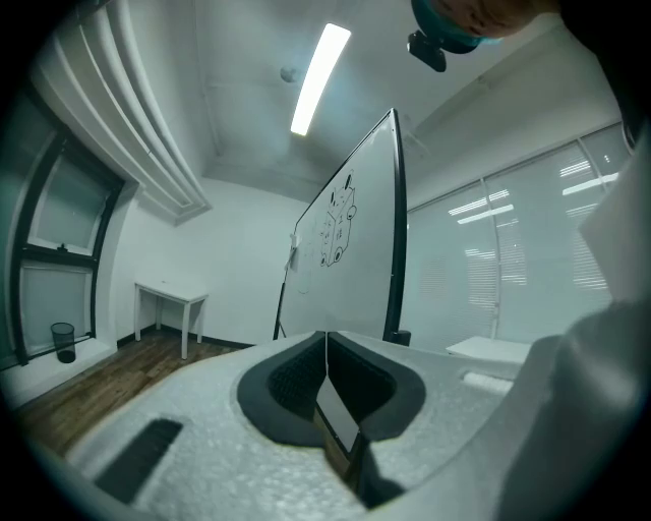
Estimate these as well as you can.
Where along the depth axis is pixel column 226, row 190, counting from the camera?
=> I'd estimate 218.3 cm.
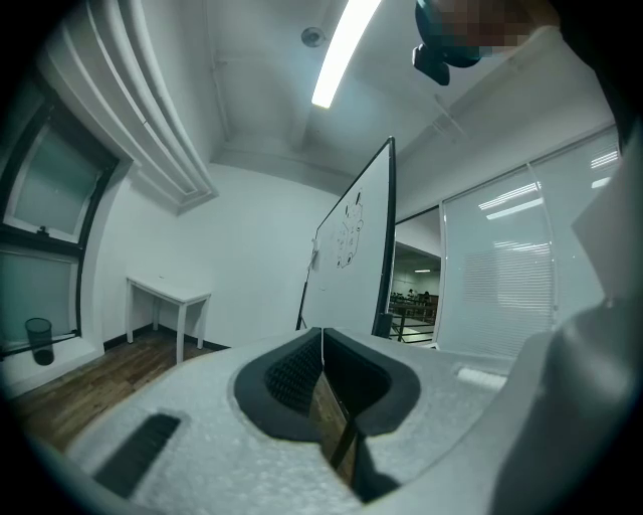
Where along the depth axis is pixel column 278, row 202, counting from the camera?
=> I'd estimate 205.5 cm.
